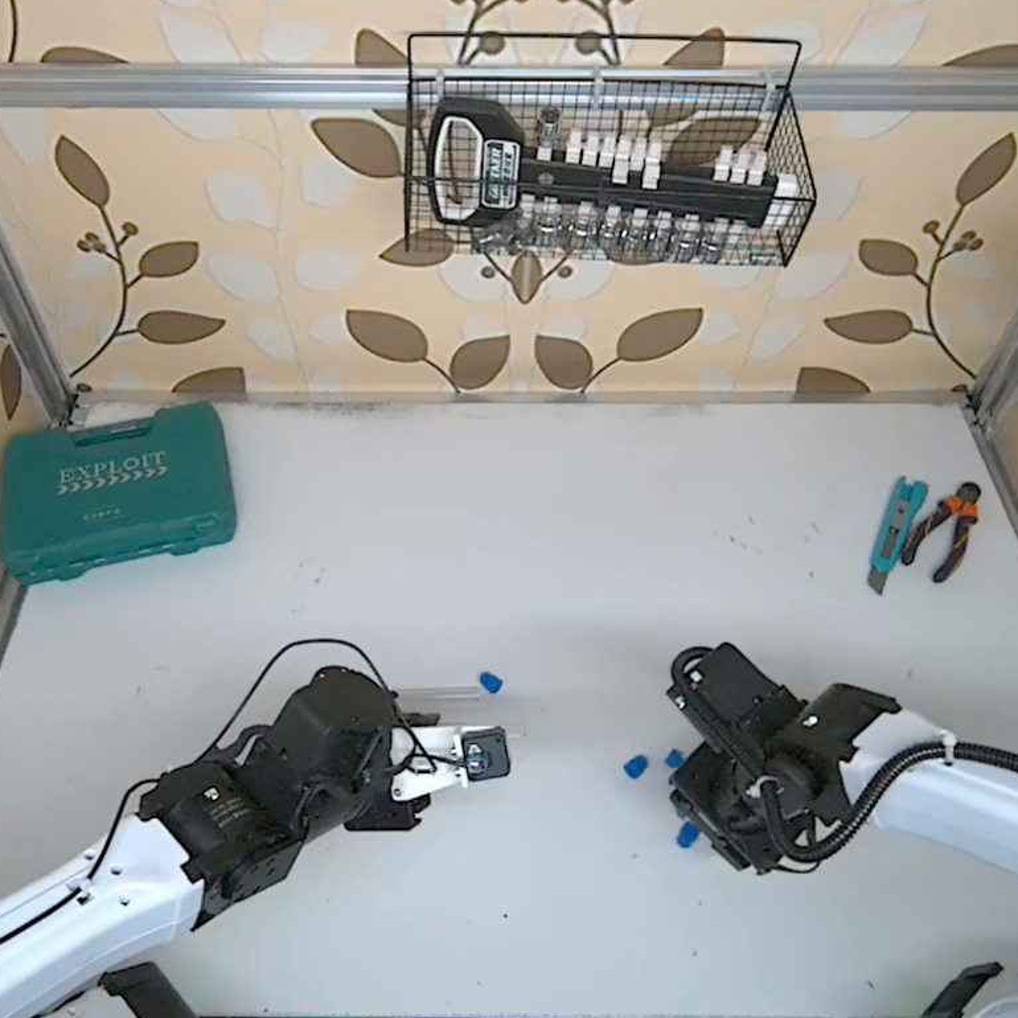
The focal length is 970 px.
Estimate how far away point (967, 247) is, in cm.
109.2
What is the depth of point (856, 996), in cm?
80.1
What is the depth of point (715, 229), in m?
0.879
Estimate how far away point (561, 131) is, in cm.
81.8
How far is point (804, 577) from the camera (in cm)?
106.1
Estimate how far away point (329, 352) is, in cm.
121.6
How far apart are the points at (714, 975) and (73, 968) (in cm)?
53.4
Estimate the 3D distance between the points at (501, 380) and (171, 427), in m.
0.412
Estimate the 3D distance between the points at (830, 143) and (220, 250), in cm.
65.9
